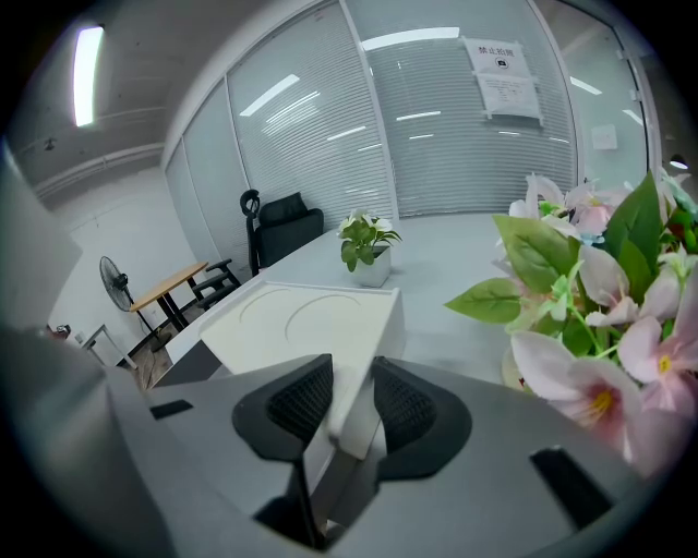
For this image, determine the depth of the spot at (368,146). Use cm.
72.7 cm
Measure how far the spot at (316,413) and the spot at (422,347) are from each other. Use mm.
147 mm
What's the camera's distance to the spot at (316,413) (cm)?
8.0 cm
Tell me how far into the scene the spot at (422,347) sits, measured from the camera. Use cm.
18.3 cm
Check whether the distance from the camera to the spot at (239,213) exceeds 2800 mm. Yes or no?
no
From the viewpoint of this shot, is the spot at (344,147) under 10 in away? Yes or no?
no
